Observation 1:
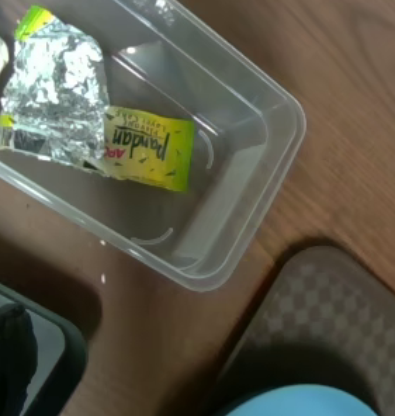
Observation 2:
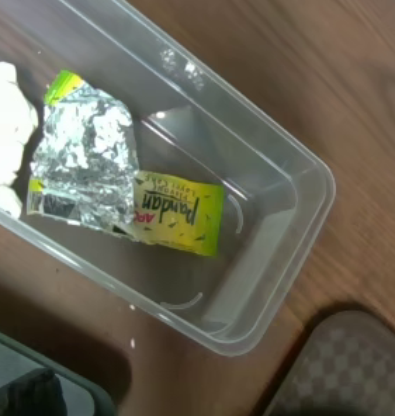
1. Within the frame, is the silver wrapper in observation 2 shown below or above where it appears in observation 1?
below
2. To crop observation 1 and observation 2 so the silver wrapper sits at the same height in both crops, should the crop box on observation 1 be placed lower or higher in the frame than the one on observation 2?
higher
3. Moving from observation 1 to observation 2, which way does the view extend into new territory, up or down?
up
